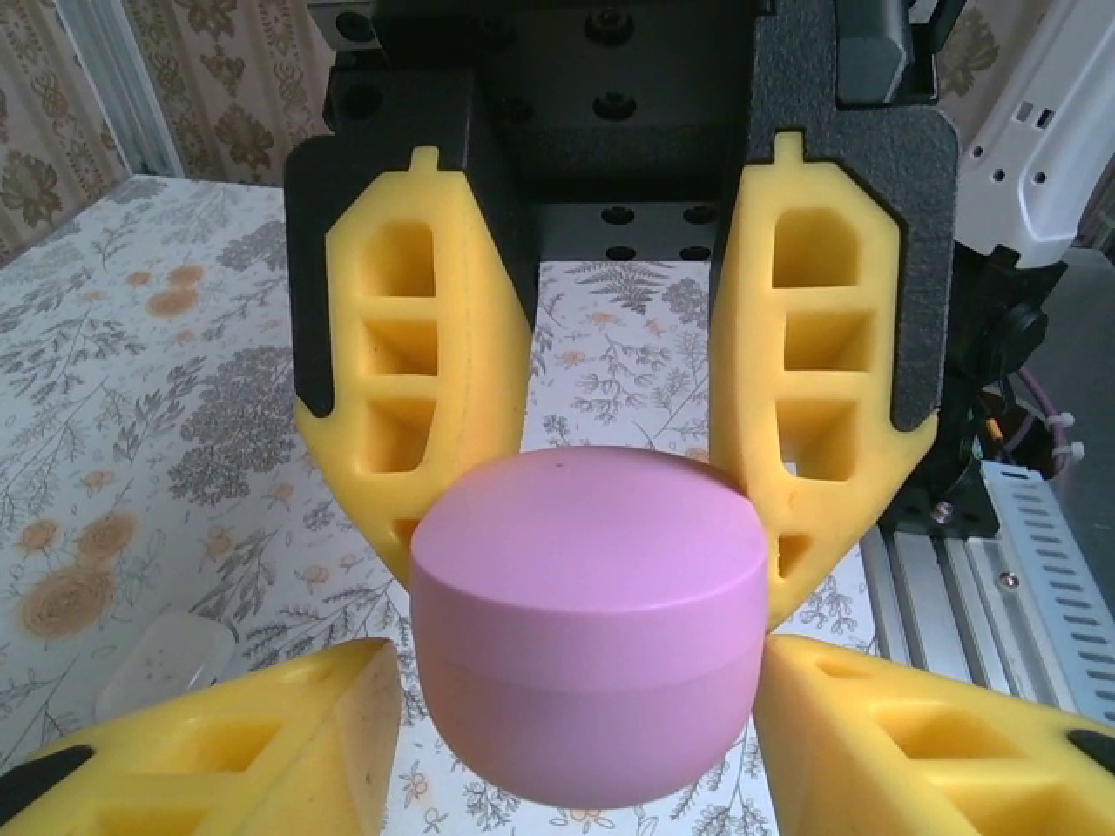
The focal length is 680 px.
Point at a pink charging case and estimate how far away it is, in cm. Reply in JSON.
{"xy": [589, 579], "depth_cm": 6.3}
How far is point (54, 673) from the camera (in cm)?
33.2
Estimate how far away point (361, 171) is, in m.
0.090
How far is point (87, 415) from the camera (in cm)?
46.1
